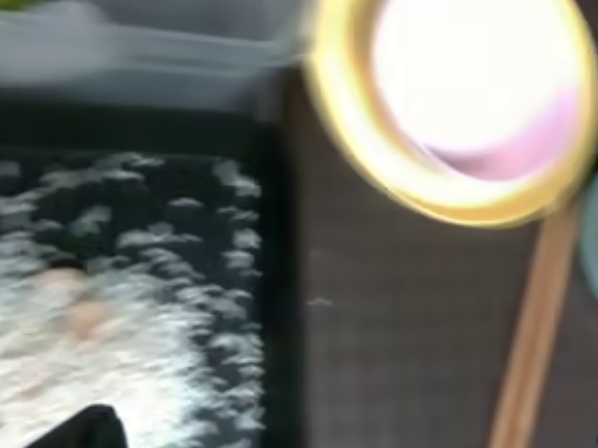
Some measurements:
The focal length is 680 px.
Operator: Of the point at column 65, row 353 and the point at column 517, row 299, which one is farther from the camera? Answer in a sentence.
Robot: Of the point at column 517, row 299 and the point at column 65, row 353, the one sitting further away is the point at column 517, row 299.
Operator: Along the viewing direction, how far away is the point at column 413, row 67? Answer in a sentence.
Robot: From the viewpoint of this photo, the point at column 413, row 67 is 37.2 centimetres away.
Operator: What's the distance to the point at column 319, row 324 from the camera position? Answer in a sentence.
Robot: Along the camera's viewing axis, the point at column 319, row 324 is 33.4 centimetres out.
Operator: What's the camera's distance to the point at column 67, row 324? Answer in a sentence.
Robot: The distance from the camera to the point at column 67, row 324 is 29.8 centimetres.
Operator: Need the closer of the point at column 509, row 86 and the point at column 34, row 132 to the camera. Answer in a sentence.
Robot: Of the point at column 509, row 86 and the point at column 34, row 132, nearest the camera position is the point at column 34, row 132.
